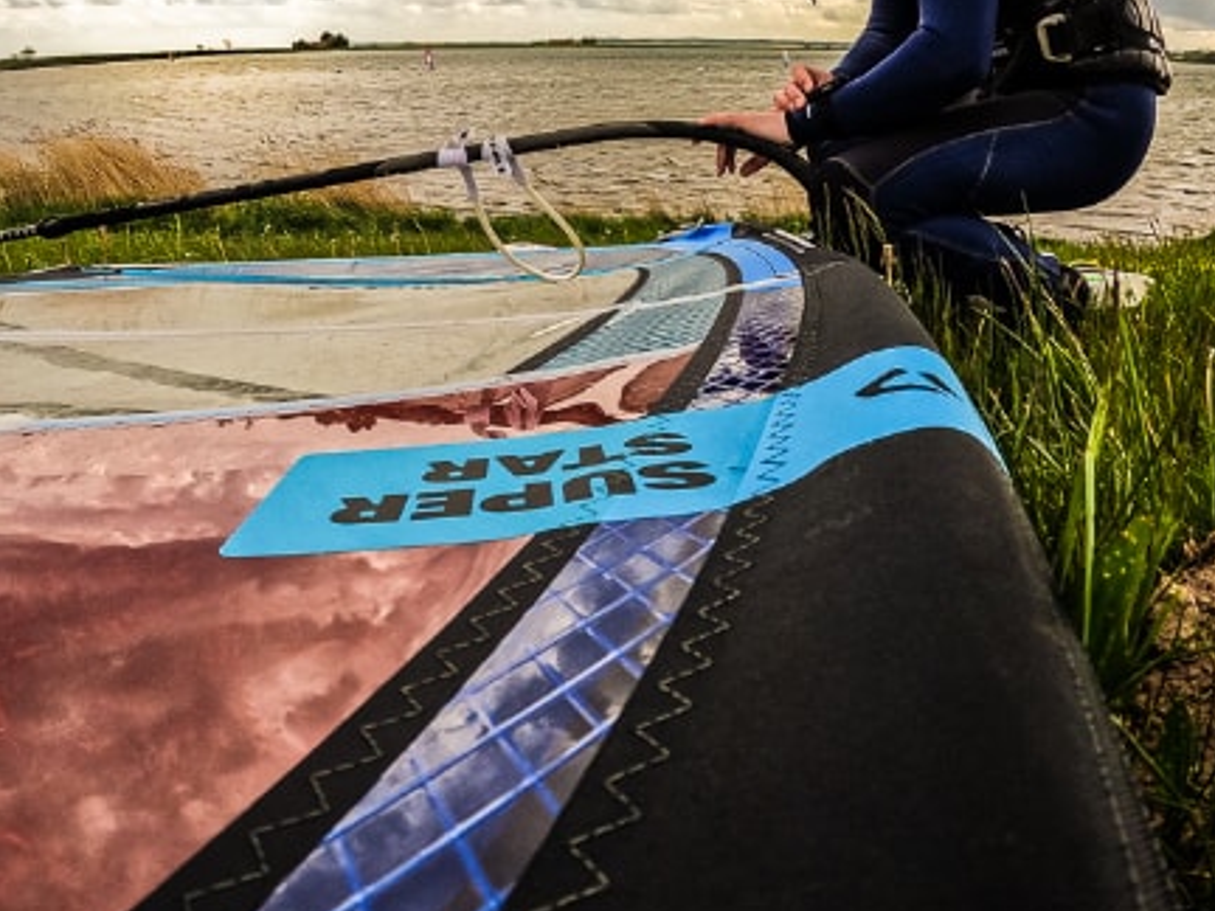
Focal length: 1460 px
how much behind the white rope at pixel (530, 189) is the surface at (988, 127)
Give it in meters. Use a full sentence.
Subtracting the depth of the white rope at pixel (530, 189) from that of the surface at (988, 127) gives 0.40 m.
What is the distance between the camera and the harness at pixel (1089, 26), in meters? Use a full sentence.
The distance between the lens and the harness at pixel (1089, 26) is 2.09 m.
Could you work out the distance between the white rope at pixel (530, 189) and the surface at (935, 251), in meters? Use a full sentence.
The real-world distance between the white rope at pixel (530, 189) and the surface at (935, 251) is approximately 0.72 m.
What's the distance to the surface at (935, 251) from the camera position, in meters? Use a full sentence.
In this image, the depth of the surface at (935, 251) is roughly 2.17 m.
Distance from camera to the surface at (977, 144): does it exceed 0.9 m? Return a boolean.
true
Estimate the distance between the camera and the surface at (7, 752). Give it in meters. Use a full sentence.
Judging by eye, the surface at (7, 752) is 0.87 m from the camera.
What's the distance between the harness at pixel (1089, 26) and the surface at (988, 127), in meters? Use a full sentence.
The straight-line distance between the harness at pixel (1089, 26) and the surface at (988, 127) is 0.20 m.
